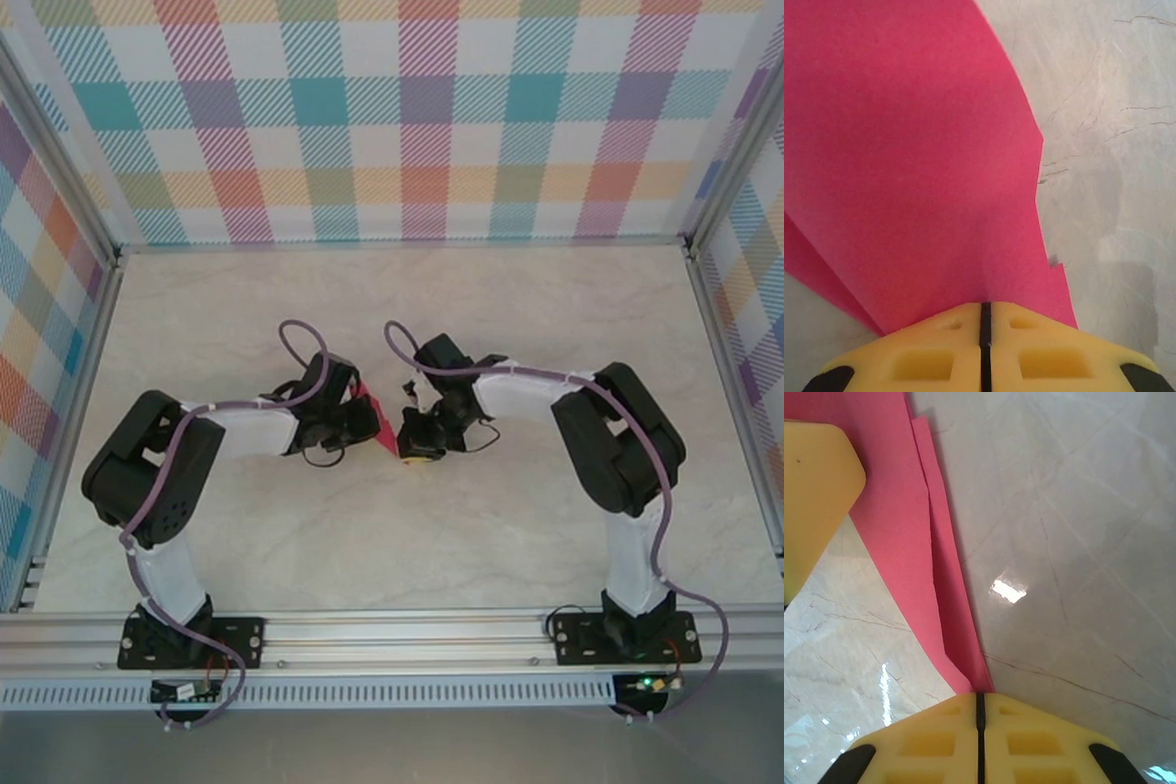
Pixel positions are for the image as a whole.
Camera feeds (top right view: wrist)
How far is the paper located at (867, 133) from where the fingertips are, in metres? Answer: 0.052 metres
